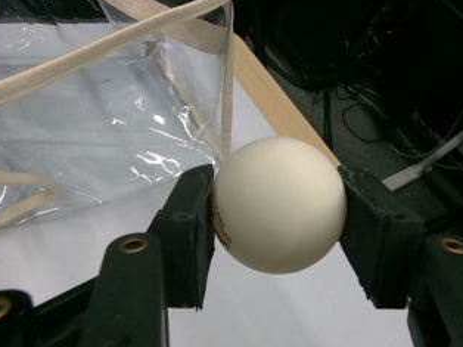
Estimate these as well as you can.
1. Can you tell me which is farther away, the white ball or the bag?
bag
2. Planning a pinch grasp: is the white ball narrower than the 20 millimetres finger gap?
No
